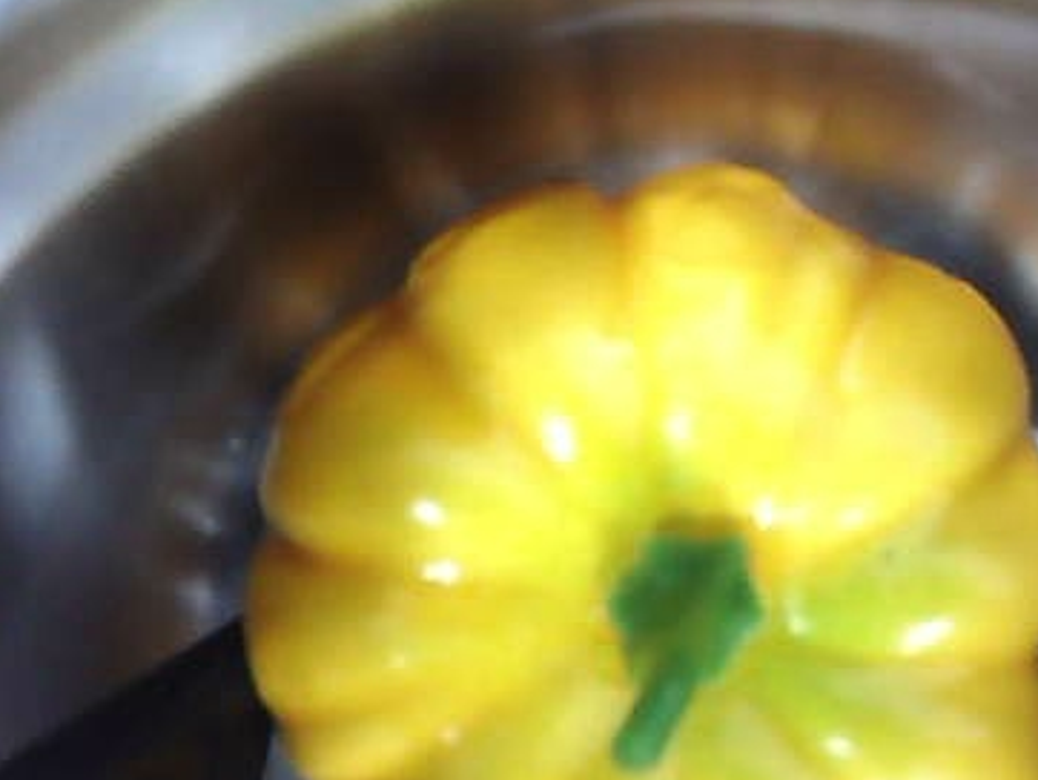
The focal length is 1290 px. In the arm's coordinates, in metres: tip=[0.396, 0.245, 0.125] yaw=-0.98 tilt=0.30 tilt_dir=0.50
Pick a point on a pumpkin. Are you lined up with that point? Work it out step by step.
Pumpkin: at (663, 592)
Where the gripper would land: (666, 653)
Offset right in the picture ≈ -0.001 m
Offset up in the picture ≈ 0.011 m
Picture right, in the arm's axes = (cos(yaw), sin(yaw)) = (cos(-0.98), sin(-0.98)) = (0.557, -0.830)
Picture up, in the arm's axes = (-sin(yaw), cos(yaw)) = (0.830, 0.557)
Move = offset right · picture right + offset up · picture up = -0.001 · (0.557, -0.830) + 0.011 · (0.830, 0.557) = (0.009, 0.007) m
Target = tip + move = (0.396, 0.245) + (0.009, 0.007) = (0.405, 0.252) m
Distance to move = √(0.009² + 0.007²) = 0.011 m
Lined up (within 0.02 m)? 0.011 < 0.02, so yes
